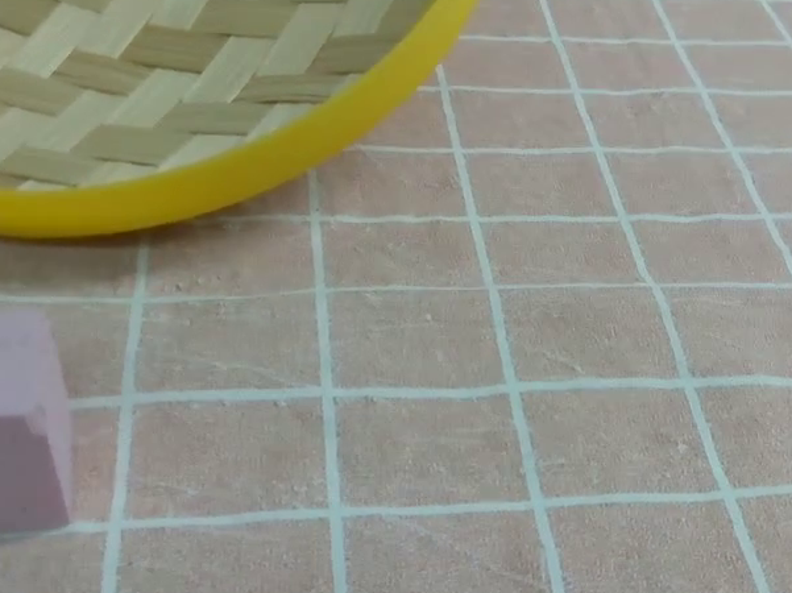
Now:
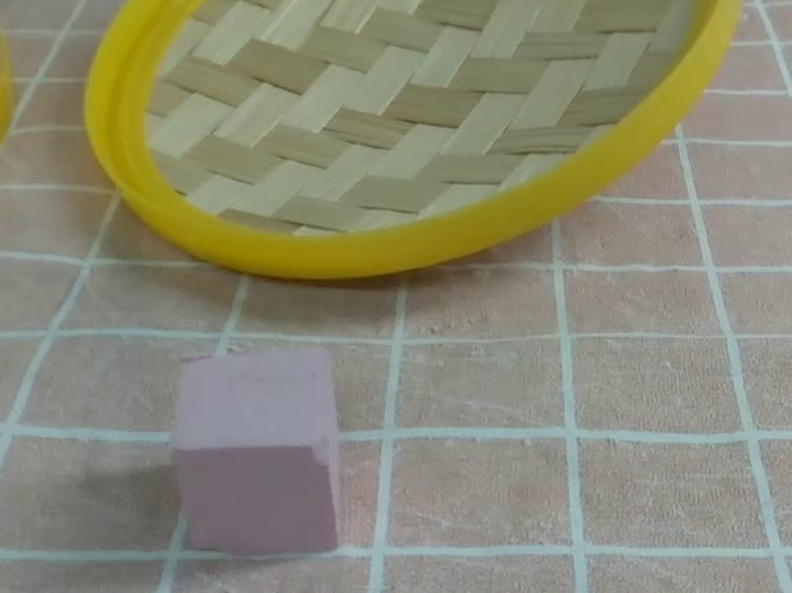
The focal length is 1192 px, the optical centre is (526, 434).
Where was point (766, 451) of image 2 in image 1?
[527, 403]
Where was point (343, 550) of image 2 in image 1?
[75, 525]
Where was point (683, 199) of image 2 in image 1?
[446, 148]
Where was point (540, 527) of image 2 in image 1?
[295, 491]
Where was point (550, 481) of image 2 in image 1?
[305, 443]
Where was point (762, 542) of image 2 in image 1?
[523, 495]
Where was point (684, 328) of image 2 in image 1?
[446, 280]
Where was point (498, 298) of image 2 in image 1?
[251, 252]
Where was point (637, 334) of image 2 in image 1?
[397, 287]
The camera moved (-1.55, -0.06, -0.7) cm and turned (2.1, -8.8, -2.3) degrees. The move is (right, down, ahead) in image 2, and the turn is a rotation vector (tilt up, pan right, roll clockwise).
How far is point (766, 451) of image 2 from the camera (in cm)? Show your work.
Match in image 1: (527, 403)
Lens distortion: small
Corrected for the turn = (527, 403) rotated by (-2.1, 8.8, 2.3) degrees = (712, 450)
Disparity in x = 712 - 766 = -54 px
Pixels from centre = 712 - 526 = 186 px
Depth = (focal length * move right - pixels from centre * move ahead) / disparity = (1192 * (-1.55) - 186 * (-0.7)) / (-54) = (-1847.6 - (-130.2)) / (-54) = -1717.4 / (-54) = 31.8 cm
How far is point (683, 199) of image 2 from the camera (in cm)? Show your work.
Match in image 1: (446, 148)
Lens distortion: small
Corrected for the turn = (446, 148) rotated by (-2.1, 8.8, 2.3) degrees = (640, 194)
Disparity in x = 640 - 683 = -43 px
Pixels from centre = 640 - 526 = 114 px
Depth = (focal length * move right - pixels from centre * move ahead) / disparity = (1192 * (-1.55) - 114 * (-0.7)) / (-43) = (-1847.6 - (-79.8)) / (-43) = -1767.8 / (-43) = 41.1 cm
